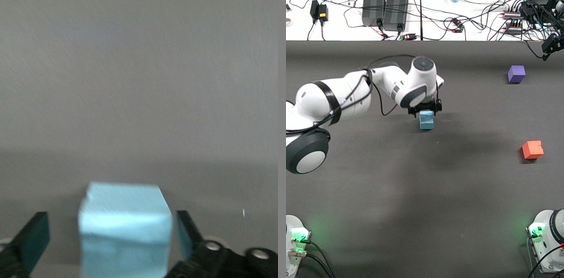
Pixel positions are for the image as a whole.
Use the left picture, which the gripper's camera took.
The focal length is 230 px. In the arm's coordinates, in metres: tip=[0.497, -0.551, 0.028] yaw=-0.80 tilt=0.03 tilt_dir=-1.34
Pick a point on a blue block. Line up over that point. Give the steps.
Blue block: pixel (124, 229)
Where the gripper would land: (113, 226)
Error right in the image ≈ 0.008 m
Error up in the image ≈ 0.009 m
Image right, in the arm's axes = (cos(yaw), sin(yaw)) = (cos(-0.80), sin(-0.80)) = (0.697, -0.717)
Image up, in the arm's axes = (-sin(yaw), cos(yaw)) = (0.717, 0.697)
Move = error right * image right + error up * image up = 0.008 * (0.697, -0.717) + 0.009 * (0.717, 0.697) = (0.012, 0.001) m
New position = tip + move = (0.497, -0.551) + (0.012, 0.001) = (0.509, -0.550) m
Distance to move = sqrt(0.012^2 + 0.001^2) = 0.012 m
Lined up before the move (within 0.02 m)? 0.012 < 0.02, so yes
